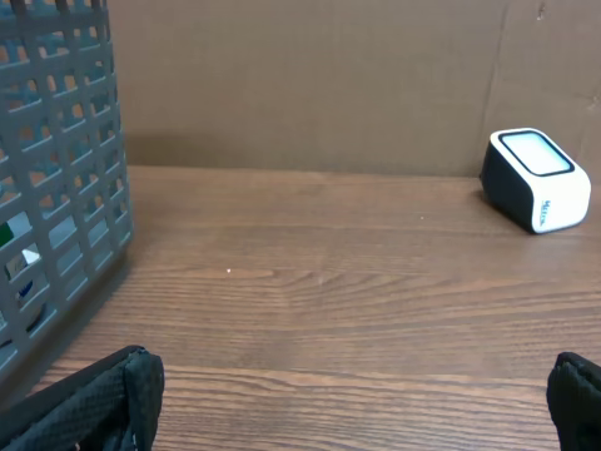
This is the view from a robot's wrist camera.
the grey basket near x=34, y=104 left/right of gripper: left
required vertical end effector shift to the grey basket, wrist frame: 32 mm up
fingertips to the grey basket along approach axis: 173 mm
